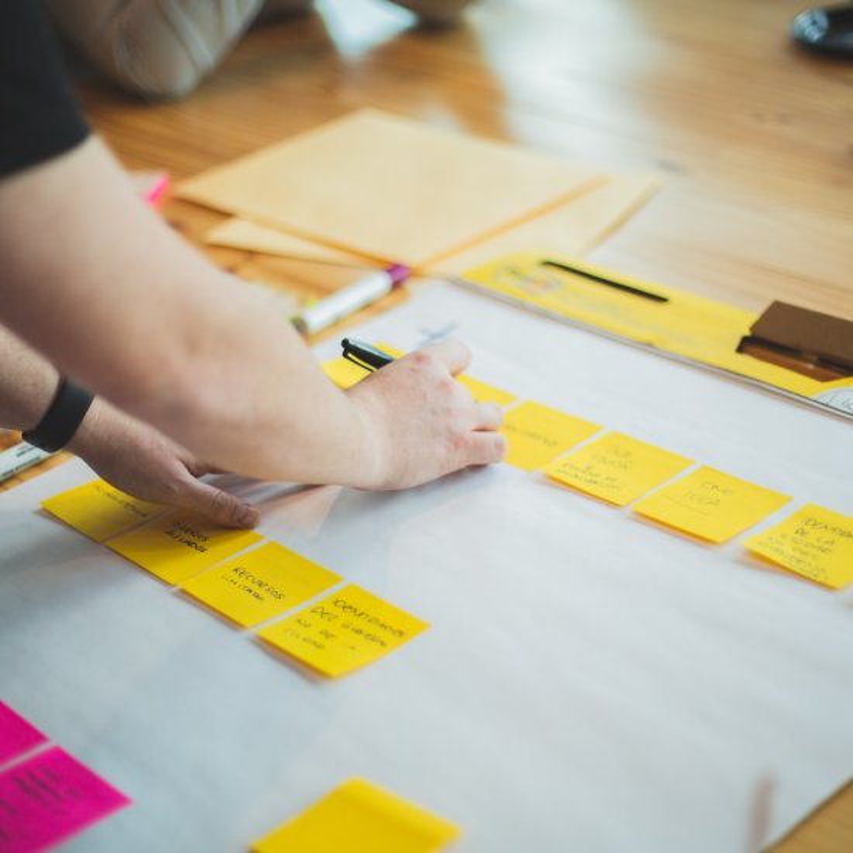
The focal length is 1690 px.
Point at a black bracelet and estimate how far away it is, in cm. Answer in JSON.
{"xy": [61, 417], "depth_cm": 104.1}
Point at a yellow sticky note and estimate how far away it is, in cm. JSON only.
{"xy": [343, 631], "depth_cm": 95.0}
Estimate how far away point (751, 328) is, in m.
1.19
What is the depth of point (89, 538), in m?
1.04
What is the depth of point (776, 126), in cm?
153.7
